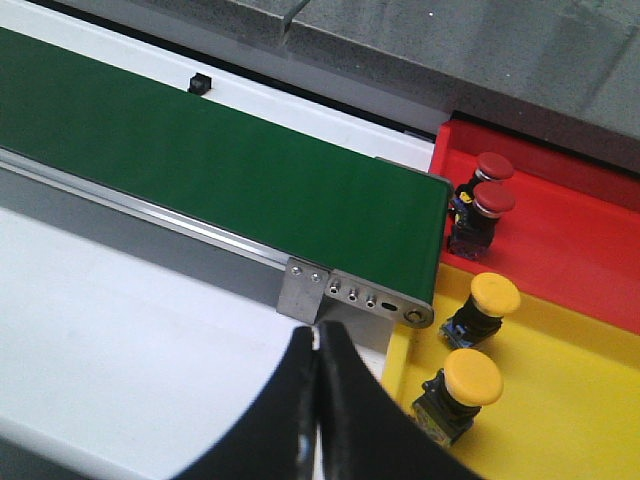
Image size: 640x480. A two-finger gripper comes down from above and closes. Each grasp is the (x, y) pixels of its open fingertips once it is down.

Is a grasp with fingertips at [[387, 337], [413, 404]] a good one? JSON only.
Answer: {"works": false, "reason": "slips"}

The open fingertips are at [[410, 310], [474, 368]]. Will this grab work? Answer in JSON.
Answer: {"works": false, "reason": "slips"}

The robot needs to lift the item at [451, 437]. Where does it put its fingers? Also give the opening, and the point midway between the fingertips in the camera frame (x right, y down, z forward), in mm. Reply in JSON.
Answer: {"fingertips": [[422, 364], [496, 429]], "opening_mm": 60, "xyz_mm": [94, 112, 332]}

